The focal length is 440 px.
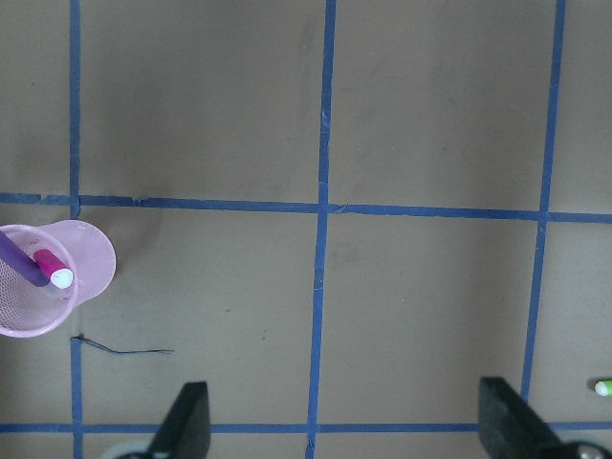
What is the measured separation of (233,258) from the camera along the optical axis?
0.46m

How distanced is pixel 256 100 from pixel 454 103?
0.663 ft

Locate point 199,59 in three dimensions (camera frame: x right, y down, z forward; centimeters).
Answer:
(-10.6, -16.6, 43.4)

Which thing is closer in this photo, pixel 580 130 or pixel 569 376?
pixel 580 130

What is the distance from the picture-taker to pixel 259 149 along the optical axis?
0.45 m

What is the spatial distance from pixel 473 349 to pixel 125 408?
379 millimetres

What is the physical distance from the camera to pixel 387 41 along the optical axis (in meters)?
0.45

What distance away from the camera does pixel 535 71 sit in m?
0.46

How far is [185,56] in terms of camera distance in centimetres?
43.2

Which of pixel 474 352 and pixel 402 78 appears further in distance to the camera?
pixel 474 352

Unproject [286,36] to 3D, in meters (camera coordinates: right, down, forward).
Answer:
(-0.021, -0.190, 0.437)

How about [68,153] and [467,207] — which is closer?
[68,153]

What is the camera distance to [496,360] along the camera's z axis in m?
0.49

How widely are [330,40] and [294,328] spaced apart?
0.972 feet

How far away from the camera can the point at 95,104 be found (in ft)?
1.42

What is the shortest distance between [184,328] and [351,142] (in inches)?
10.19

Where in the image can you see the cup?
(58, 288)

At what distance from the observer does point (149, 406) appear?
47.0cm
